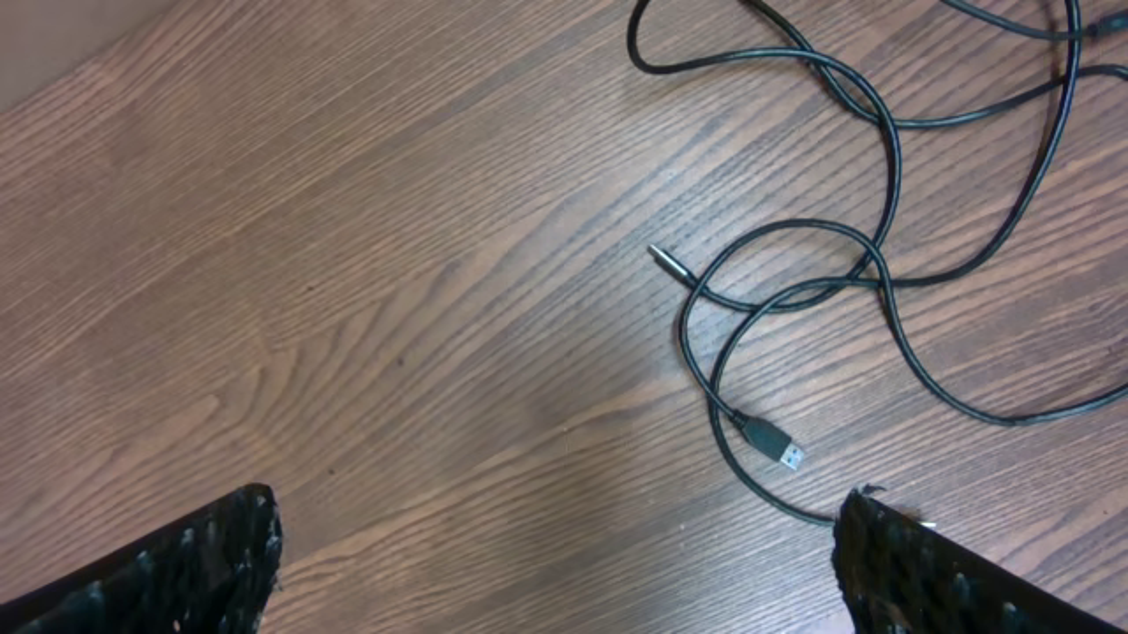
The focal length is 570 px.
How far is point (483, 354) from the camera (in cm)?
35.3
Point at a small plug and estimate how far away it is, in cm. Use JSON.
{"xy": [765, 437], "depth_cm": 32.0}
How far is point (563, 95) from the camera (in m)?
0.352
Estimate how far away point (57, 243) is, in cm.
40.0
